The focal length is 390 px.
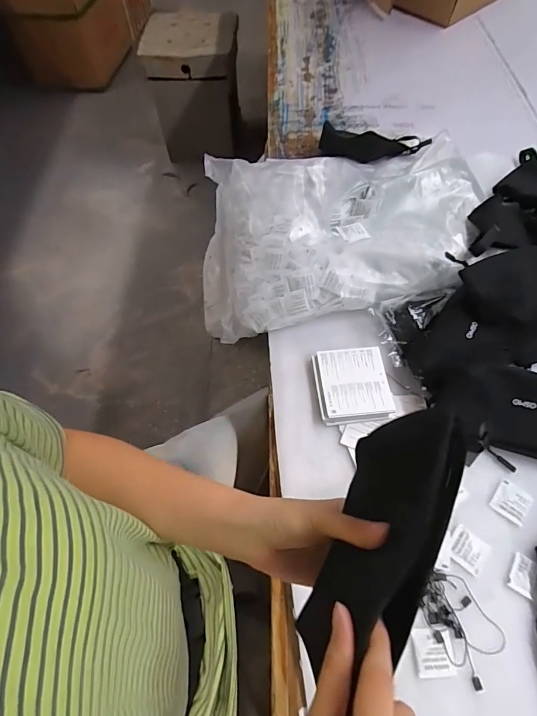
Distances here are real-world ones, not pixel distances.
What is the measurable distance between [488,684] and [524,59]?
1.776 meters

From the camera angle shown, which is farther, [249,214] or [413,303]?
[249,214]

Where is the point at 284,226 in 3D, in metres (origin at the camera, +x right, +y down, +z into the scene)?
(0.024, -0.202, 0.597)

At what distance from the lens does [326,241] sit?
23.42 inches

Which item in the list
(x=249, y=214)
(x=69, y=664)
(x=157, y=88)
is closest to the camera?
(x=69, y=664)

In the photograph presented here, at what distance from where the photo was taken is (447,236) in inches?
23.43

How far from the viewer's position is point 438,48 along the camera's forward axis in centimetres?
120.7

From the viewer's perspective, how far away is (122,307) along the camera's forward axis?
68.80 inches

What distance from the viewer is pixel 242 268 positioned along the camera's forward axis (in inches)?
23.97

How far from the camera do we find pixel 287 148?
2.796 feet

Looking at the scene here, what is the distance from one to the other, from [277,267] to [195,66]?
1735 mm

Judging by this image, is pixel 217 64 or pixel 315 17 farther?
pixel 217 64

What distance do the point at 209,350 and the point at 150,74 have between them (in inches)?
57.23

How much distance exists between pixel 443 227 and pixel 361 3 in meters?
1.132

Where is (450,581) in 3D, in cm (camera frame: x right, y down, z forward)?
(20.2, 24.8, 43.1)

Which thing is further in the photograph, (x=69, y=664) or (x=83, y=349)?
(x=83, y=349)

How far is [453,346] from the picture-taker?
519 mm

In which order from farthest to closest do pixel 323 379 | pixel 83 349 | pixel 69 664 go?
pixel 83 349, pixel 323 379, pixel 69 664

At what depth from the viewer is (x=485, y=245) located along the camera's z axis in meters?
0.548

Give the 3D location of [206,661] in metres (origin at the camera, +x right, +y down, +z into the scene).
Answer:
(-0.061, 0.295, 0.377)

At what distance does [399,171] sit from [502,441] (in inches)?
18.87

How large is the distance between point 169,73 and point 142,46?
0.478 feet

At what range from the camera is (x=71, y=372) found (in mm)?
1450
